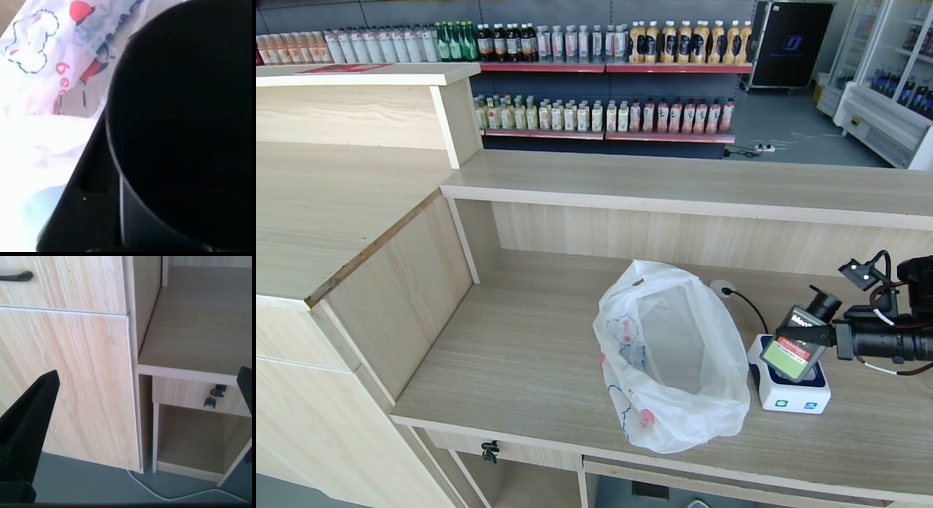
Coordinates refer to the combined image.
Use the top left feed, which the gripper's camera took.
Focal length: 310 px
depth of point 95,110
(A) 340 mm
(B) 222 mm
(A)
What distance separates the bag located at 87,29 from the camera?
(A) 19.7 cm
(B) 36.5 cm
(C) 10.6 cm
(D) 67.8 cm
(B)
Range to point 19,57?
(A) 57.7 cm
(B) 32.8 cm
(B)
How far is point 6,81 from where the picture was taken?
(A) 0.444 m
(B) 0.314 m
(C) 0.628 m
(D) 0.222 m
(B)
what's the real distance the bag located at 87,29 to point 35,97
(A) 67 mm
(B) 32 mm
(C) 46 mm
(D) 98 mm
(D)
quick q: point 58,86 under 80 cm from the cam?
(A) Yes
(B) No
(A)
